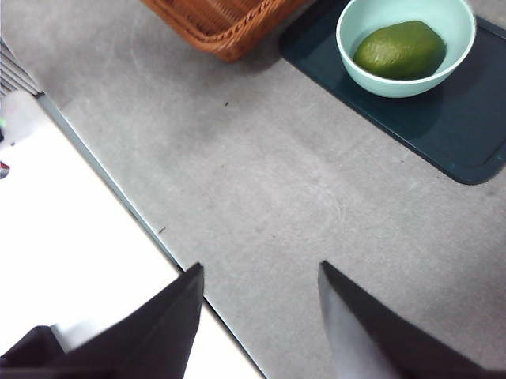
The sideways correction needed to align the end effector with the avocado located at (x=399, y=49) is 5.0 in to the right.
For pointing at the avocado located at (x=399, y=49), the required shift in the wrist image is up.
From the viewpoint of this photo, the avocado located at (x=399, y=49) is 12.7 in away.
